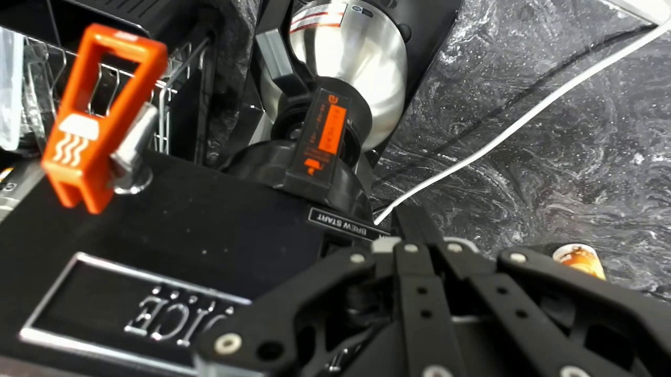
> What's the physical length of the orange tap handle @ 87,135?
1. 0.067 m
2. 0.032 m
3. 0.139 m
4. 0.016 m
1
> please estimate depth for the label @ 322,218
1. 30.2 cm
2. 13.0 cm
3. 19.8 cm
3
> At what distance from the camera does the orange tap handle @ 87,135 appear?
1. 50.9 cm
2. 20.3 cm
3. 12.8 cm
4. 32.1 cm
3
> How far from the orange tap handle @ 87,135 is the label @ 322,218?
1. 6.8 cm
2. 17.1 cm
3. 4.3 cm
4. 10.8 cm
4
